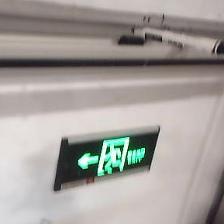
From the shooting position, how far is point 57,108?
0.866 metres

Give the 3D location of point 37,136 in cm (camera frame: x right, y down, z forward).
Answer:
(-18.3, 5.9, 85.3)

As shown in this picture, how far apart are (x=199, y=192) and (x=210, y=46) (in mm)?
1187

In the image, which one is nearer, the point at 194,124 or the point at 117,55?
the point at 117,55

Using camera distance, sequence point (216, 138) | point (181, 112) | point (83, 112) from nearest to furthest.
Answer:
point (83, 112)
point (181, 112)
point (216, 138)

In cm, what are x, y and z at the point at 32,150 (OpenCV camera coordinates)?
(-19.8, 9.7, 85.8)

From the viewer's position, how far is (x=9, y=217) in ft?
2.921

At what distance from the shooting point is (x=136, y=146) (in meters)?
1.120

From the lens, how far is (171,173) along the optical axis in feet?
4.292

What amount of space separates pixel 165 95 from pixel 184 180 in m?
0.429

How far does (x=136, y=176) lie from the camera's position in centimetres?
117.8

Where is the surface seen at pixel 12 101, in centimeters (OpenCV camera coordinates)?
(-22.3, -2.3, 77.3)

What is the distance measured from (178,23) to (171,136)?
27.92 inches

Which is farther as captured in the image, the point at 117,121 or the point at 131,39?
the point at 117,121

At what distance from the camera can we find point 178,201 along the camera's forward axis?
4.678 feet

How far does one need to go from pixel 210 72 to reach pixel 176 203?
20.97 inches

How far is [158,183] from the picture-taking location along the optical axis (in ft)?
4.207

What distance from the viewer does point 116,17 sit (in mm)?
469

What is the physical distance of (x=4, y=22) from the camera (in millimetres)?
362

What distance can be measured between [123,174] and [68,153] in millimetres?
259

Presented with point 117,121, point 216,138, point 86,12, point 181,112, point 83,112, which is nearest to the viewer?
point 86,12

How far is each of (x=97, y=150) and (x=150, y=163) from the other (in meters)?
0.263

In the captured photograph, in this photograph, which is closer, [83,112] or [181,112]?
[83,112]
